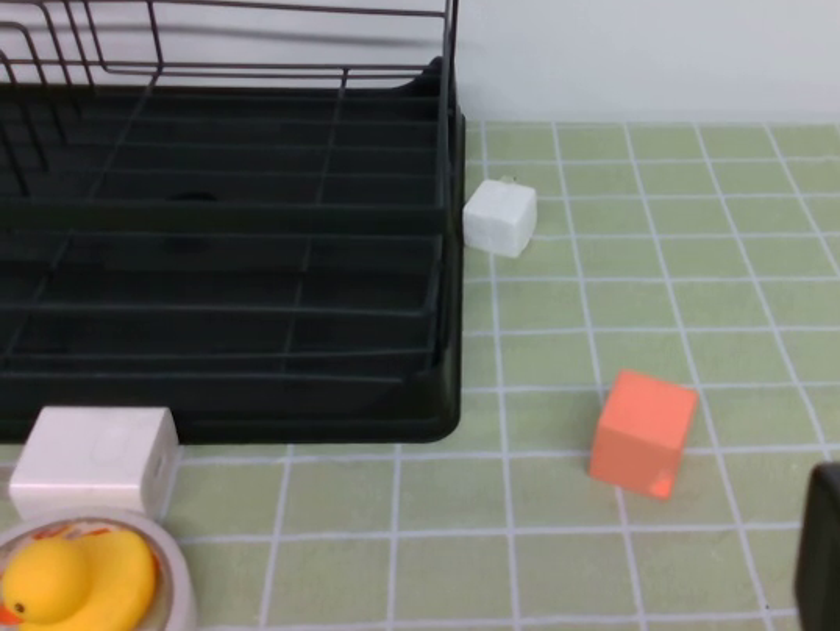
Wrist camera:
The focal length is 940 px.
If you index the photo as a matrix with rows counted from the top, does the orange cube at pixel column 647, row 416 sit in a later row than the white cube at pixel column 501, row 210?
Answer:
yes
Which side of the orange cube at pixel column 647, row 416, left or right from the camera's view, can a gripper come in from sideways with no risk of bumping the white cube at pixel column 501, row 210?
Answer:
right
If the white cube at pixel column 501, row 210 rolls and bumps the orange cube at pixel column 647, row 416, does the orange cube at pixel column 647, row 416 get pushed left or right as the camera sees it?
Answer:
right
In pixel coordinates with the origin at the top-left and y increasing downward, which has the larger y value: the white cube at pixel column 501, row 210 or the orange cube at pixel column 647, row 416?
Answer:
the orange cube
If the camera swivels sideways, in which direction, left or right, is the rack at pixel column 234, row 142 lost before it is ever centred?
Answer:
right
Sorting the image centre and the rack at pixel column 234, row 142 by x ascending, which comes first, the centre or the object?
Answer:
the object
